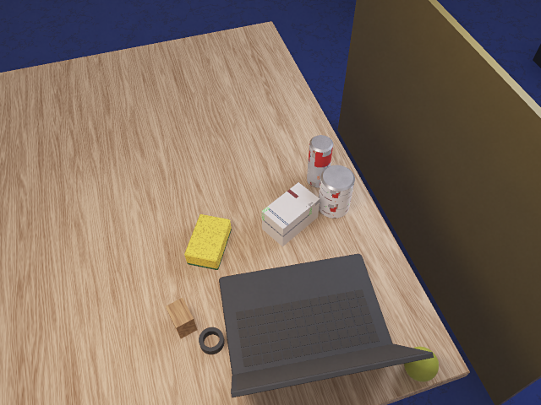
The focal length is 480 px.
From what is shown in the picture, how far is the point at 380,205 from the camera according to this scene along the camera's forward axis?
6.166 feet

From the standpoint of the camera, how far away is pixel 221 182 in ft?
3.849

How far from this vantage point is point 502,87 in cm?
106.0

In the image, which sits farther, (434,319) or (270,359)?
(434,319)

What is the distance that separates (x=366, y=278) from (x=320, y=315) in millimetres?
130

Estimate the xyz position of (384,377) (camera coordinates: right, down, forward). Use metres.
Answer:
(0.212, 0.326, 0.889)

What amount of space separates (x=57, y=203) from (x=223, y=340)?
539 mm

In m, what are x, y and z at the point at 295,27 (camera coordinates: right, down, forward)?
(0.136, -0.955, 2.608)

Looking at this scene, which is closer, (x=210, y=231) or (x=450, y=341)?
(x=450, y=341)

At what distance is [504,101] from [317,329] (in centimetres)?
65.4

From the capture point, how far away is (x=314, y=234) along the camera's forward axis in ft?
3.546

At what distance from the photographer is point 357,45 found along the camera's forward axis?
171.3cm

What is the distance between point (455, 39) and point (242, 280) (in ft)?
2.575

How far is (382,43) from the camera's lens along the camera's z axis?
153.6 centimetres

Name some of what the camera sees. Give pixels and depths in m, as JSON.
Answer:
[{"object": "sponge", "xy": [208, 242], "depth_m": 1.022}, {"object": "laptop", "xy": [306, 325], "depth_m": 0.939}, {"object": "can", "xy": [336, 191], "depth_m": 1.020}]

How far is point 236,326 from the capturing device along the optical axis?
938 millimetres

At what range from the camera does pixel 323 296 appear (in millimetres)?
974
